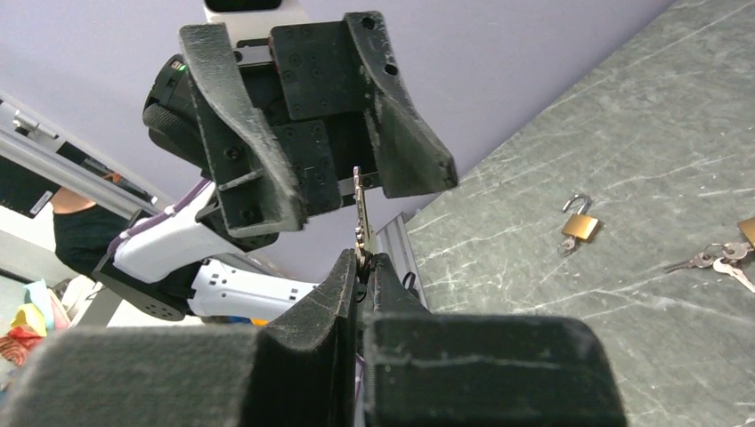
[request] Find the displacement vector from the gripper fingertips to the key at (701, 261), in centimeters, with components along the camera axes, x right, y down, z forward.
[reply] 32.3, 3.2, 23.4
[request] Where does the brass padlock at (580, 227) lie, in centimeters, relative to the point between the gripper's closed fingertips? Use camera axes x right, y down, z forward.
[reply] 25.6, 0.1, 34.2
